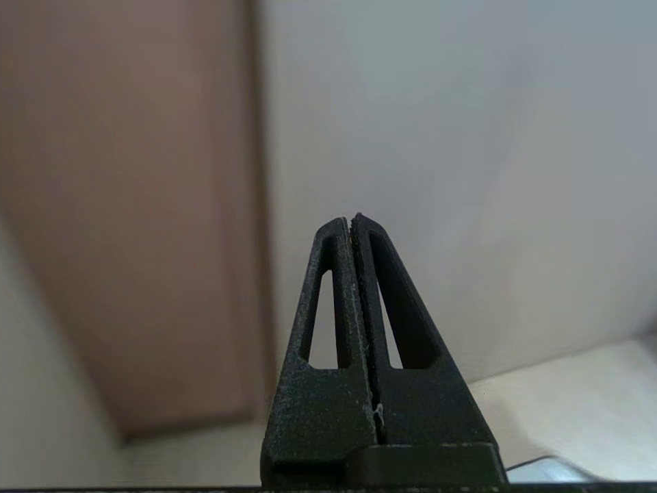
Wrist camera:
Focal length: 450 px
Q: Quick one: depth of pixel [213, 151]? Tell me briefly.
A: The range from the camera to pixel [213, 151] is 524 mm.
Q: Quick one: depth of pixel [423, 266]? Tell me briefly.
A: The range from the camera to pixel [423, 266] is 669 mm.
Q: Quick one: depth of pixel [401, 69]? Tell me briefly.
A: The range from the camera to pixel [401, 69] is 478 mm.
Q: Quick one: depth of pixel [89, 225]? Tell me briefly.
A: The range from the camera to pixel [89, 225] is 553 mm.
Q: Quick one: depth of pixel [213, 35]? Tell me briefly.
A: The range from the camera to pixel [213, 35] is 446 mm.
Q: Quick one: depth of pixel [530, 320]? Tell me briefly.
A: The range from the camera to pixel [530, 320] is 849 mm.
